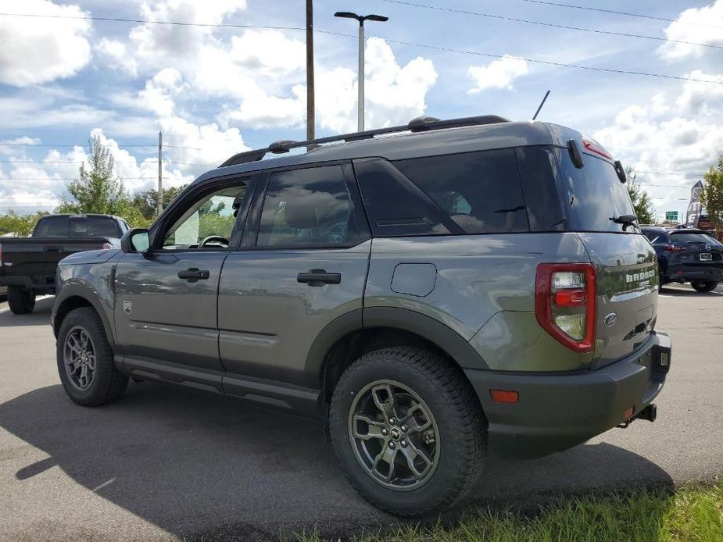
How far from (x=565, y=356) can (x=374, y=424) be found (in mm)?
1044

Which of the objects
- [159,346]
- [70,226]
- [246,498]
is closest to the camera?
[246,498]

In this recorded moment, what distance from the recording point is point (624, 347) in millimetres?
2885

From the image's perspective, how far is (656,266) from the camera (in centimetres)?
360

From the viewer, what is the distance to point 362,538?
108 inches

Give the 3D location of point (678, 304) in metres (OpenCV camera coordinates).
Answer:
(6.49, 0.68, 12.25)

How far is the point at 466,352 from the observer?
2703mm

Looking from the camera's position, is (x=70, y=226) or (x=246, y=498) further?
(x=70, y=226)

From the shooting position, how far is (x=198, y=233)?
433 centimetres

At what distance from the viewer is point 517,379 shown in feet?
8.54

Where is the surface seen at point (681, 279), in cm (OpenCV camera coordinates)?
(749, 19, 1396)

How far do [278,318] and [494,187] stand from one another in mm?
1396

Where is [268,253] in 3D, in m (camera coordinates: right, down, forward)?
(-0.55, -0.10, 3.54)

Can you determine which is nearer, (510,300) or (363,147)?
(510,300)

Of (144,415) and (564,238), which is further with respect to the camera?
(144,415)

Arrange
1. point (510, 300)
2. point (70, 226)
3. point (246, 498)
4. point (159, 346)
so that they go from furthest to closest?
point (70, 226) > point (159, 346) > point (246, 498) > point (510, 300)

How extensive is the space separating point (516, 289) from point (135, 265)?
2917mm

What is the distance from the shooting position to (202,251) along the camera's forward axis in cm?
397

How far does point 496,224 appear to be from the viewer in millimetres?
2781

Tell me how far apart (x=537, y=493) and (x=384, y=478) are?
862mm

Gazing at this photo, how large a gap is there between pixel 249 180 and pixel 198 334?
3.43ft

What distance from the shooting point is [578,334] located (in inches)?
101

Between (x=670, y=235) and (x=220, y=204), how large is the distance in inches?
510
